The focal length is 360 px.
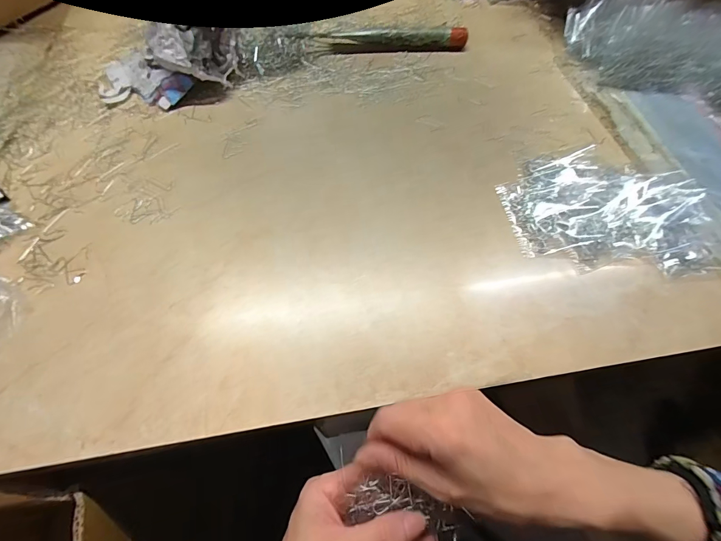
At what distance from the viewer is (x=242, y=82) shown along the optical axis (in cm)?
49.3

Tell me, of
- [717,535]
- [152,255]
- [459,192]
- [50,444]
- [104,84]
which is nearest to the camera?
[717,535]

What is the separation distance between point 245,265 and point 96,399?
16.3 centimetres

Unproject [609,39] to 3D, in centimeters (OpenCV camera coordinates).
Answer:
(35.4, -32.9, 50.9)

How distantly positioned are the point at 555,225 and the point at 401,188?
0.170m

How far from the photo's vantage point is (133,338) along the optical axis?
1.039ft

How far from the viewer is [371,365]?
0.312 meters

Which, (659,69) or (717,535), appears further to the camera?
(659,69)

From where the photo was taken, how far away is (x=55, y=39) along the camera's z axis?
536mm

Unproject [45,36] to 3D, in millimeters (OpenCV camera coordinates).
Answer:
(-475, -354, 541)

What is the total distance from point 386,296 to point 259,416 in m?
0.152

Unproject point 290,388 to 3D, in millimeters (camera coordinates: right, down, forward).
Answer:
(-59, 100, 301)

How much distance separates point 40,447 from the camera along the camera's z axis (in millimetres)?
277

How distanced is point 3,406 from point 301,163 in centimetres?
34.9

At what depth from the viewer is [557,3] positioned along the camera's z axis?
610 mm

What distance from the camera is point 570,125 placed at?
0.477 metres

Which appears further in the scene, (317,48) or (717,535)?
(317,48)

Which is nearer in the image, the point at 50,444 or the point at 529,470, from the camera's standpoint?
the point at 529,470

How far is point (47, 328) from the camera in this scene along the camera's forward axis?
0.324m

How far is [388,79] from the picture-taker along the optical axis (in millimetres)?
511

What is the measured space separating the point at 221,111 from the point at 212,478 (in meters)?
0.478

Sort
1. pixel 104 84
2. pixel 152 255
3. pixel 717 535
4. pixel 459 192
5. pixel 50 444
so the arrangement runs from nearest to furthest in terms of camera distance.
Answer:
pixel 717 535 → pixel 50 444 → pixel 152 255 → pixel 459 192 → pixel 104 84

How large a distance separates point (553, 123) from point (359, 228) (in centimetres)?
31.5
